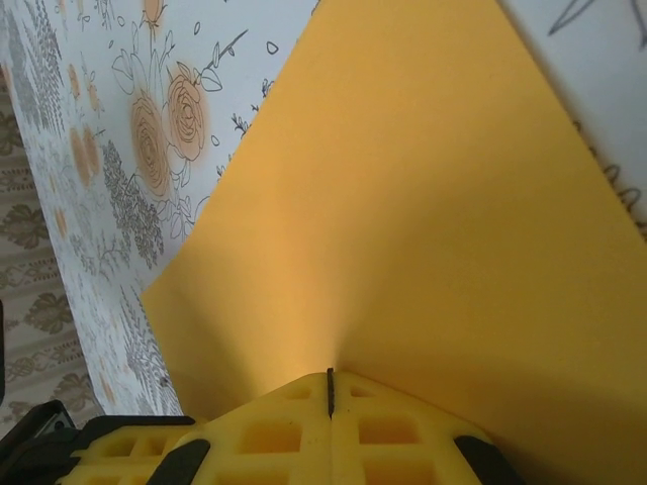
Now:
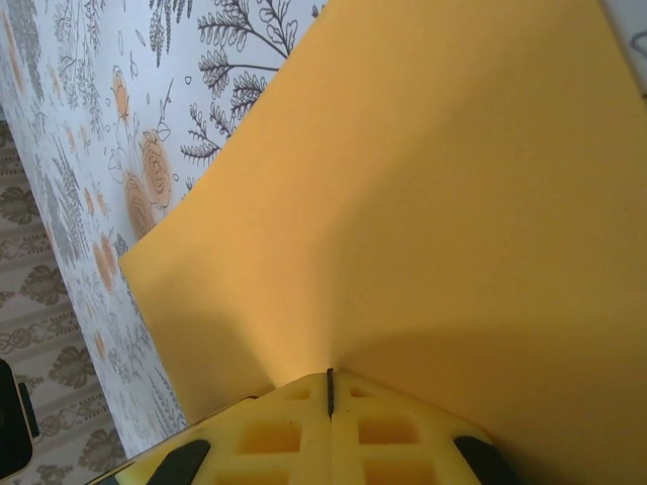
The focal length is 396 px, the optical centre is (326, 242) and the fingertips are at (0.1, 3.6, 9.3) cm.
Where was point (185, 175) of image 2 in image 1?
[230, 148]
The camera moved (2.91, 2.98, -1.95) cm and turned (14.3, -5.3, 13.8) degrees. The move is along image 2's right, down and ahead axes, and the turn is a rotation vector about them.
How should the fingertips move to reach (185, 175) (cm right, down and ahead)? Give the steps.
Match in image 1: (230, 148)
Lens distortion: small
With the camera's turn undone = (230, 148) rotated by (-14.3, 5.3, -13.8) degrees = (262, 269)
Parallax in y = 269 - 175 = 94 px
Pixels from centre = 269 - 242 = 27 px
Depth = (focal length × move down - pixels from centre × move ahead) / parallax = (396 × 2.98 - 27 × (-1.95)) / 94 = (1180.08 - (-52.65)) / 94 = 1232.73 / 94 = 13.1 cm
Right of the camera = (x - centre x) × depth / focal length = (185 - 326) × 13.1 / 396 = -4.7 cm
Down from the camera = (y - centre y) × depth / focal length = (175 - 242) × 13.1 / 396 = -2.2 cm
From the fingertips = (right, down, depth) - fingertips = (-4.7, -2.2, 13.1) - (0.1, 3.6, 9.3) = (-4.8, -5.8, 3.8) cm
Would the fingertips close on that exact spot? no
